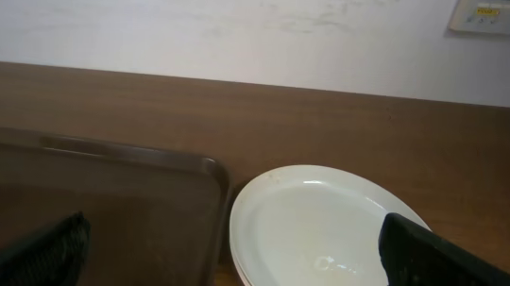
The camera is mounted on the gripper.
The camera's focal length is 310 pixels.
Lateral offset direction of the brown tray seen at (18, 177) relative to the TCP: left or right? Answer: left
what's the forward distance to the brown tray from the fingertips along the gripper's pointing direction
Use cm. Digits only. Answer: 21.3
